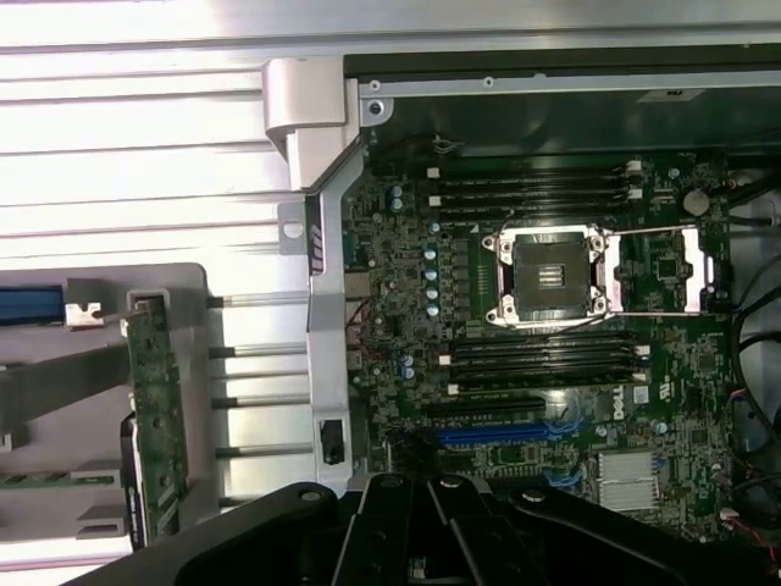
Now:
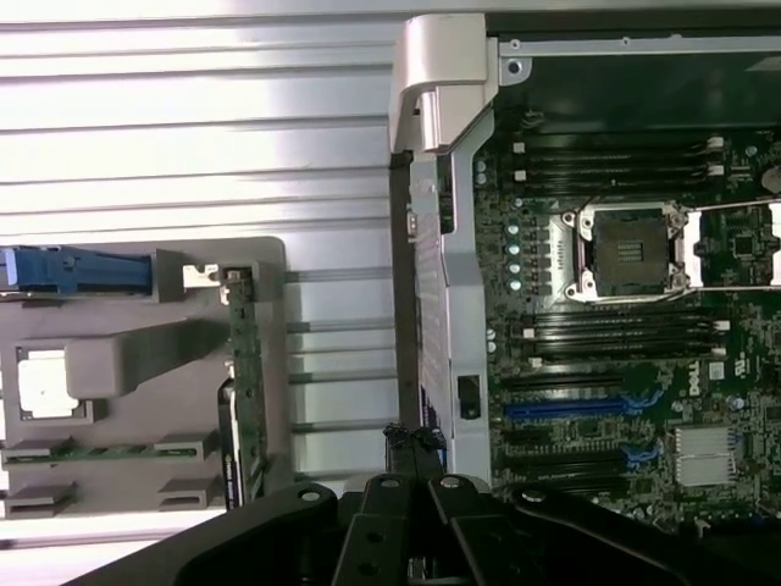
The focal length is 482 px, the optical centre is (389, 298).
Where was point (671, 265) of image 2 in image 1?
[593, 289]
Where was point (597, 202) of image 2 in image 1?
[517, 225]
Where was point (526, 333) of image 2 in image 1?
[442, 360]
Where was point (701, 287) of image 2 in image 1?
[621, 311]
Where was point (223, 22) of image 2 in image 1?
[143, 47]
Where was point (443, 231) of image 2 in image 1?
[312, 272]
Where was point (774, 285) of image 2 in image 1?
[688, 311]
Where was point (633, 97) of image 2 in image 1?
[531, 126]
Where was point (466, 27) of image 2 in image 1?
[323, 69]
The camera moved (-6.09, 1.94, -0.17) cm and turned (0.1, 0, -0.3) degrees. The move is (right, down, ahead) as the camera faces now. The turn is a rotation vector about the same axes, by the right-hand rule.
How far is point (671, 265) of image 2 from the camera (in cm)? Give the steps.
Same point in image 1: (593, 289)
Lens distortion: small
Corrected for the turn = (593, 289) rotated by (-0.1, 0, 0.3) degrees = (593, 291)
Disparity in x = 593 − 671 = -78 px
Pixels from centre = 593 − 389 = 204 px
Depth = (focal length × move right − pixels from centre × move ahead) / disparity = (482 × (-6.09) − 204 × (-0.17)) / (-78) = (-2935.38 − (-34.68)) / (-78) = -2900.7 / (-78) = 37.2 cm
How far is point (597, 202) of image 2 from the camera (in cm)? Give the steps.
Same point in image 1: (517, 225)
Lens distortion: small
Corrected for the turn = (517, 225) rotated by (-0.1, 0, 0.3) degrees = (517, 227)
Disparity in x = 517 − 597 = -80 px
Pixels from centre = 517 − 389 = 128 px
Depth = (focal length × move right − pixels from centre × move ahead) / disparity = (482 × (-6.09) − 128 × (-0.17)) / (-80) = (-2935.38 − (-21.76)) / (-80) = -2913.62 / (-80) = 36.4 cm
